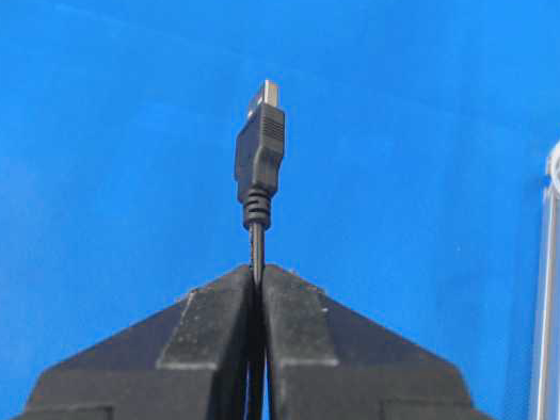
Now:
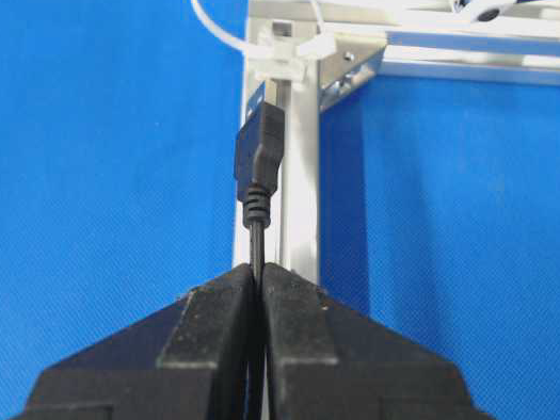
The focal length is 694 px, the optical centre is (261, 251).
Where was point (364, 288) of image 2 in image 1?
out of view
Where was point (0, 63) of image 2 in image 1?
[319, 156]
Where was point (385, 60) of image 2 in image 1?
out of view
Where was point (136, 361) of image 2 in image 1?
on the gripper
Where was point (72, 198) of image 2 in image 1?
[382, 302]
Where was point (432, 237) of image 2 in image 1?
out of view
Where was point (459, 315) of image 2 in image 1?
out of view
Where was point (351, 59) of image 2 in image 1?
out of view
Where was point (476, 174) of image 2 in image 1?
out of view
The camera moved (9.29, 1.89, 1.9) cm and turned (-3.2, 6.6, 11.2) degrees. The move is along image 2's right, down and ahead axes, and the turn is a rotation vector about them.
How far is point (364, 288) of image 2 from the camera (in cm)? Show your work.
Match in image 1: out of view, so can't triangulate
Depth ≈ 26.1 cm
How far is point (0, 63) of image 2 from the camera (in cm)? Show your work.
Match in image 1: (319, 156)
Lens distortion: small
With the camera's turn undone = (319, 156) rotated by (3.2, -6.6, -11.2) degrees = (216, 115)
Disparity in x = 216 - 0 = 216 px
Pixels from centre = 216 - 261 = -45 px
Depth = (focal length * move right - pixels from centre * move ahead) / disparity = (694 * 9.29 - (-45) * 1.9) / 216 = (6447.26 - (-85.5)) / 216 = 6532.76 / 216 = 30.2 cm
